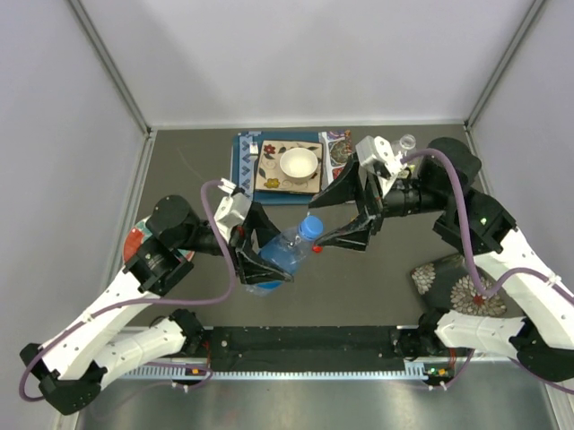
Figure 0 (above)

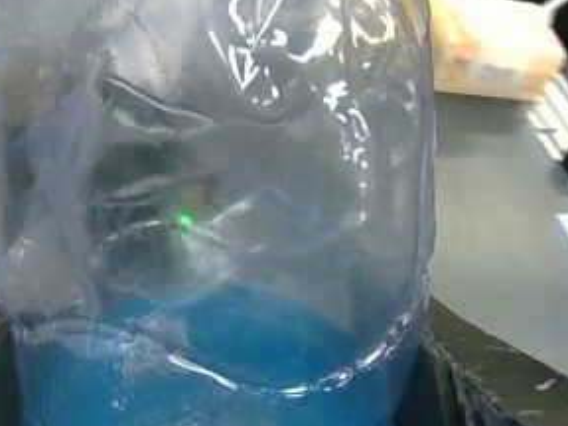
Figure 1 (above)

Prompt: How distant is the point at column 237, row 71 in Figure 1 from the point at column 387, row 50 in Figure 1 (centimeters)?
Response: 1.8

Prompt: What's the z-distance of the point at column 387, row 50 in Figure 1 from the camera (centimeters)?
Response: 8.6

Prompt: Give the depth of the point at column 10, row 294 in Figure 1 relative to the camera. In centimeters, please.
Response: 9.2

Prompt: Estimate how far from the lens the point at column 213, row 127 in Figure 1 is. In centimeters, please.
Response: 8.0

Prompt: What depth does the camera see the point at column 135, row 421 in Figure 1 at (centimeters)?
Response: 8.5

